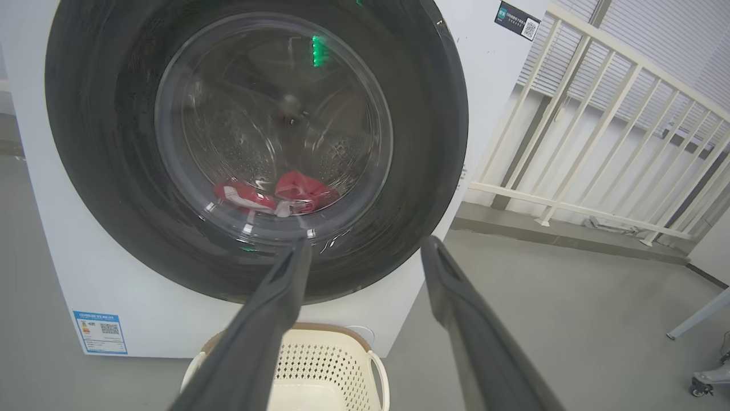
What's the straight distance from the spot at pixel (602, 314) over to the perforated steel drum @ (246, 154)?
A) 73.0 centimeters B) 148.4 centimeters
B
What's the range from the camera to the spot at pixel (602, 314)?
A) 53.9 centimeters B) 115.0 centimeters
B
What's the z-distance of the spot at pixel (153, 286) from the camera?
A) 42.9 centimeters B) 29.8 centimeters
A
The spot at pixel (153, 286) from the spot at pixel (372, 277), distance?
A) 121.2 centimeters B) 65.0 centimeters C) 18.7 centimeters D) 34.9 centimeters
D
Camera distance of the perforated steel drum @ (246, 154)?
A) 95.6 centimeters B) 65.9 centimeters C) 138.6 centimeters D) 45.4 centimeters
D
